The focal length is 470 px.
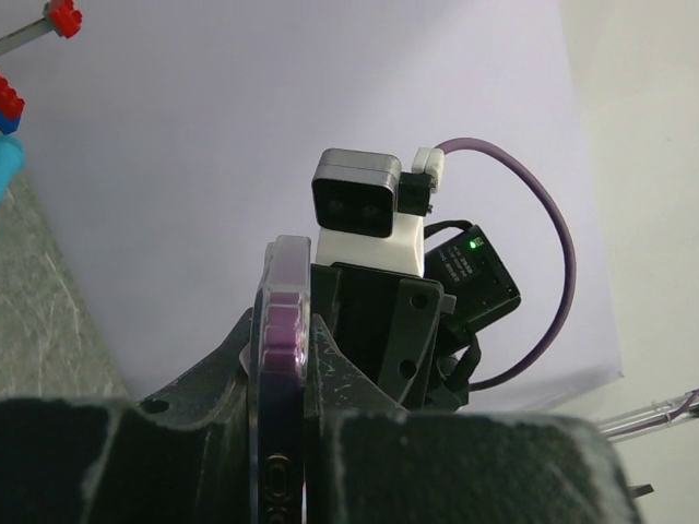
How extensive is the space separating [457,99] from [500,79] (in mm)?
77

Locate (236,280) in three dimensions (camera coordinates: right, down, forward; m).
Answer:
(-0.190, 0.030, 0.777)

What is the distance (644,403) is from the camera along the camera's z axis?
1.024 metres

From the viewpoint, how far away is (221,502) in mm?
64

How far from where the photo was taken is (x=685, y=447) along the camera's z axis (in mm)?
1057

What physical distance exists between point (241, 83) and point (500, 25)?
0.411 m

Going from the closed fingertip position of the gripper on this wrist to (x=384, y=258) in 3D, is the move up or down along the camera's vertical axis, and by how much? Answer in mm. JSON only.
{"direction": "up", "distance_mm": 20}

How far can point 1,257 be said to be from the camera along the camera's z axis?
1.855 ft

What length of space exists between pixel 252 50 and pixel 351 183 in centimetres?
56.7

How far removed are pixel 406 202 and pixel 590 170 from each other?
734 millimetres

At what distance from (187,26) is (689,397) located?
3.367ft

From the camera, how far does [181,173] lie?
0.728 m

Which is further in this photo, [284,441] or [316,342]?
[316,342]

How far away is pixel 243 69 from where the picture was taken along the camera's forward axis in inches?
27.78

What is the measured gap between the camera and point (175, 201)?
2.417ft

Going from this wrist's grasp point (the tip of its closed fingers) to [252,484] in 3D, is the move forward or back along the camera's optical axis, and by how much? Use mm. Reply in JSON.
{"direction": "back", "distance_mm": 60}

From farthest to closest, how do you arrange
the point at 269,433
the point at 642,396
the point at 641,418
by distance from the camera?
the point at 642,396, the point at 641,418, the point at 269,433

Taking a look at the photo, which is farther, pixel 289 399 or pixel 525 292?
pixel 525 292

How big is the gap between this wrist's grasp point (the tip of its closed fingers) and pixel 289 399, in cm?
6.1

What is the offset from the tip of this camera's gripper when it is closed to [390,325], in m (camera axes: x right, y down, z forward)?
(0.039, 0.013, 0.083)

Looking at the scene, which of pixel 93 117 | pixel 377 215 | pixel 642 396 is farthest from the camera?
pixel 642 396

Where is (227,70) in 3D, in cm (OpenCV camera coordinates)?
(-18.6, -29.2, 70.4)

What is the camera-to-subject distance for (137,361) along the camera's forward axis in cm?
79.2

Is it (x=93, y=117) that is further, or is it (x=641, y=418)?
(x=641, y=418)

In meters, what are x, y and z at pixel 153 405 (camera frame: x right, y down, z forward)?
(-0.031, 0.023, 0.073)

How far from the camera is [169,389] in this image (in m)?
0.082

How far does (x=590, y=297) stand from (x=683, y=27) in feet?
1.560
